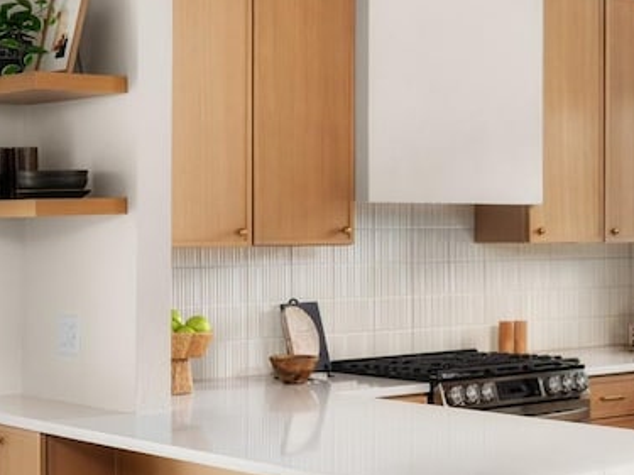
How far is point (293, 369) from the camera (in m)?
5.01
